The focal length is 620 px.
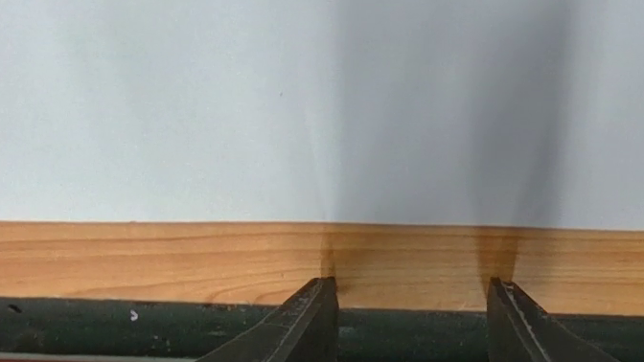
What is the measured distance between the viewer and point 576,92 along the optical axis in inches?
4.70

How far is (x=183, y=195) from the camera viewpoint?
0.14 metres

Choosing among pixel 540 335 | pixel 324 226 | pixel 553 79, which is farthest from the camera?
pixel 324 226

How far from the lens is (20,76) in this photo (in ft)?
0.45

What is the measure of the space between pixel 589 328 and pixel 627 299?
13 millimetres

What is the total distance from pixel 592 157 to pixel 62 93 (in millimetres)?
111

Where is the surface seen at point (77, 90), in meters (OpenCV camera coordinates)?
(-0.049, -0.018, 0.136)

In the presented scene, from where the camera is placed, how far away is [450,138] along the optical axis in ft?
0.42

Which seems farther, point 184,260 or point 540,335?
point 184,260

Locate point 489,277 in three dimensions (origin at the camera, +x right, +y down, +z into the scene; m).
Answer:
(0.040, 0.023, 0.144)

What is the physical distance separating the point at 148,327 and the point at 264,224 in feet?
0.16

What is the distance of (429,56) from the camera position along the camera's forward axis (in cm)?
12.1

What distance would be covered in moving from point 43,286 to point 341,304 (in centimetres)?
7.5

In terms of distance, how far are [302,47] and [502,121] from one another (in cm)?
4.3

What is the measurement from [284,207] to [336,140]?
0.070 feet

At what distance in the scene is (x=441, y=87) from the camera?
0.406 ft

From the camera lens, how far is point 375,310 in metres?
0.15

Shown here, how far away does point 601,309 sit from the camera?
144 millimetres

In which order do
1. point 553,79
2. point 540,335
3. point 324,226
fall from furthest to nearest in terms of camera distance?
point 324,226 > point 553,79 > point 540,335

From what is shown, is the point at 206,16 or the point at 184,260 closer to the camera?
the point at 206,16

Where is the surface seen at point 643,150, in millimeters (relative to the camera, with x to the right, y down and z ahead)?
(68, -7, 123)

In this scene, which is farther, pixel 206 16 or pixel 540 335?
pixel 206 16

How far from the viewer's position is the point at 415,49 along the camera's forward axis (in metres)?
0.12
